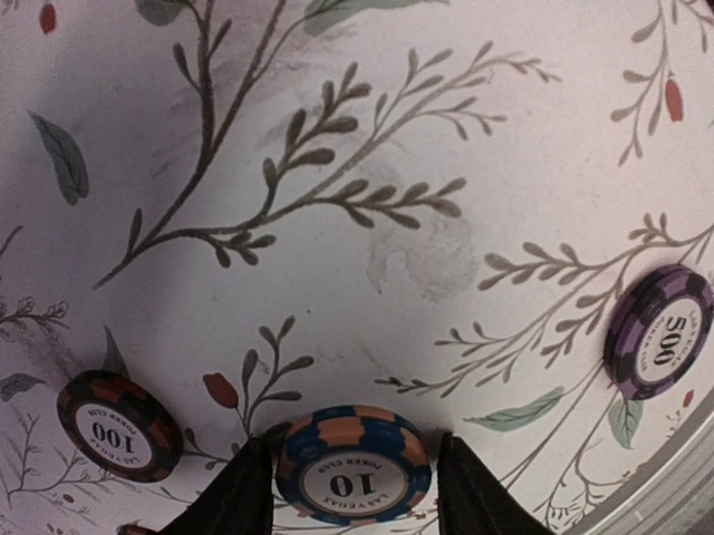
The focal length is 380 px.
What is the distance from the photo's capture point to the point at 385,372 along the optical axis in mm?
85

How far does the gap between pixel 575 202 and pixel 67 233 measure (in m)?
0.12

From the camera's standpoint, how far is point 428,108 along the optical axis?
0.07 m

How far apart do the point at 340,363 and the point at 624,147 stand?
3.21 inches

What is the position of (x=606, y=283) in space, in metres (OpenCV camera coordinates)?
(0.062, 0.005, 0.079)

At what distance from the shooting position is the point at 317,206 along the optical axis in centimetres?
7.2

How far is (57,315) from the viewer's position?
0.08m

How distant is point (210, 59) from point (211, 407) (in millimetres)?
81

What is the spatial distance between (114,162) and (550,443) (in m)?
0.14

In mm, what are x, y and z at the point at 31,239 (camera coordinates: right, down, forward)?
(-82, -6, 72)

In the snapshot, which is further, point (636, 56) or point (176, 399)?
point (176, 399)

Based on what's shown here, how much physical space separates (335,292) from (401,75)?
4.5 cm

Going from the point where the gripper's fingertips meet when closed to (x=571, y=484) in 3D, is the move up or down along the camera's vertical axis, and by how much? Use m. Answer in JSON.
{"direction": "down", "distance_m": 0.028}

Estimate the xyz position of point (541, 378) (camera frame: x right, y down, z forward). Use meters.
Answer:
(0.049, 0.030, 0.087)

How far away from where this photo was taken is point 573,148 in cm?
6.8

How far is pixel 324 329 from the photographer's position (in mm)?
81

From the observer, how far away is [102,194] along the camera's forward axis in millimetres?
70

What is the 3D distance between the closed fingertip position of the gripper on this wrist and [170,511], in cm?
7.9

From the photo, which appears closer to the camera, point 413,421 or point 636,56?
point 636,56

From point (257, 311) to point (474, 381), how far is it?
5.4 cm

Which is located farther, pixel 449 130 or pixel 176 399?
pixel 176 399

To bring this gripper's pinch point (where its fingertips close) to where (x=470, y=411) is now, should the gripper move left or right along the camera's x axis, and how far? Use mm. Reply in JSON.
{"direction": "right", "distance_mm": 30}

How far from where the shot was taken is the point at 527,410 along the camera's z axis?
0.298 feet

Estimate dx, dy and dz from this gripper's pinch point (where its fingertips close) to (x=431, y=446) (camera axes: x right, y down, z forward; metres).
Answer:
(0.021, -0.002, 0.000)

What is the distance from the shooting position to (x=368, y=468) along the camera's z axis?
8.4 cm
